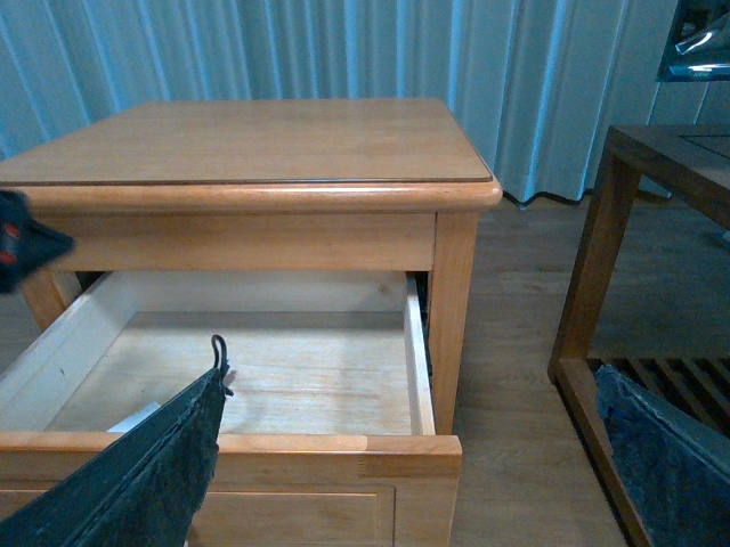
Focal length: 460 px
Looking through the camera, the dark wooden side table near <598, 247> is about 27 inches away.
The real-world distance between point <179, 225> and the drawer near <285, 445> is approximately 10 inches.
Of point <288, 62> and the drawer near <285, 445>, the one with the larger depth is point <288, 62>.
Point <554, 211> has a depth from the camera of 60 inches.
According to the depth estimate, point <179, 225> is 16 inches from the camera.
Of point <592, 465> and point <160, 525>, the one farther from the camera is point <592, 465>.
